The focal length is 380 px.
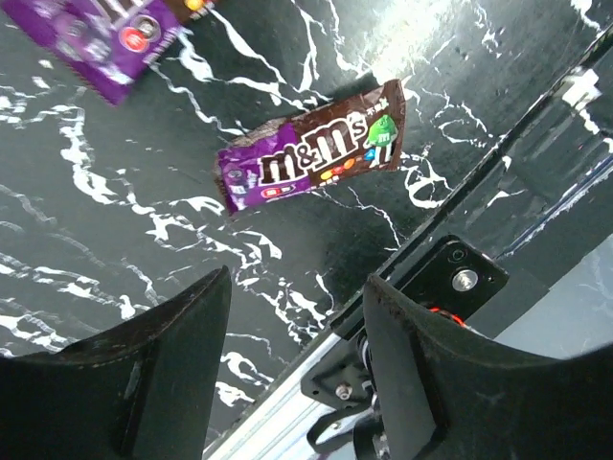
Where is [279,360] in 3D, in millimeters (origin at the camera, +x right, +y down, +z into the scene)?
(-18, 114, 333)

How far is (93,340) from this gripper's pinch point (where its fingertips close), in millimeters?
82

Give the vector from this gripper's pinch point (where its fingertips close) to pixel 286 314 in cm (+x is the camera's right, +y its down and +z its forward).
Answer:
(-0.8, 4.8, 15.9)

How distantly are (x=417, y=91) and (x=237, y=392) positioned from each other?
29.5 cm

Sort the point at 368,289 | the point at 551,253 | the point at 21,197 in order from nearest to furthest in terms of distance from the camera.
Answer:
the point at 368,289, the point at 21,197, the point at 551,253

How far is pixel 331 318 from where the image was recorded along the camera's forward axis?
0.31 meters

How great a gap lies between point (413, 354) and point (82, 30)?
210 millimetres

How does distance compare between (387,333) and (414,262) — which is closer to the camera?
(387,333)

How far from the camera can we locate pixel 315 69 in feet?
0.73

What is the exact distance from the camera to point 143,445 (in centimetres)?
7.2

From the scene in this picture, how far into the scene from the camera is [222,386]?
0.35 meters

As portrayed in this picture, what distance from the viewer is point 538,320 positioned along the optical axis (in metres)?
0.33

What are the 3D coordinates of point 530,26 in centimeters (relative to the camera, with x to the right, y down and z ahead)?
(13.5, -12.0, 21.6)

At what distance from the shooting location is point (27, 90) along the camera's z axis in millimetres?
219

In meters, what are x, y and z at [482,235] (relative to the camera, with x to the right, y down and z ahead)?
(0.140, 0.002, 0.285)

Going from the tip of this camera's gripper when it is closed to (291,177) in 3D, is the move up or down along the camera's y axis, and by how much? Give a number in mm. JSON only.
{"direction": "up", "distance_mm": 51}

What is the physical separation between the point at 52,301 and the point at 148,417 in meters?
0.28

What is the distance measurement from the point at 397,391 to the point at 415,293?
22.0 centimetres

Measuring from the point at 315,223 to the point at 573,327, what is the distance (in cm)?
25.9

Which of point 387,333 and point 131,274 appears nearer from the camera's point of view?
point 387,333

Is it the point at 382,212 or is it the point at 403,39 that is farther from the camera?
the point at 382,212

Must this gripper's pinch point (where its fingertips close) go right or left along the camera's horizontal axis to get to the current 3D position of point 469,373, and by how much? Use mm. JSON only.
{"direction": "right", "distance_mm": 27}

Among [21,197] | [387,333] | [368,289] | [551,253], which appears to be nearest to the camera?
[387,333]

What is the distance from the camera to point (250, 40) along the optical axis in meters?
0.21

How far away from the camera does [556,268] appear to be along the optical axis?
30.0cm

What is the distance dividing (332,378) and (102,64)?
30.3 centimetres

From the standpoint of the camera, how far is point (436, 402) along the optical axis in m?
0.07
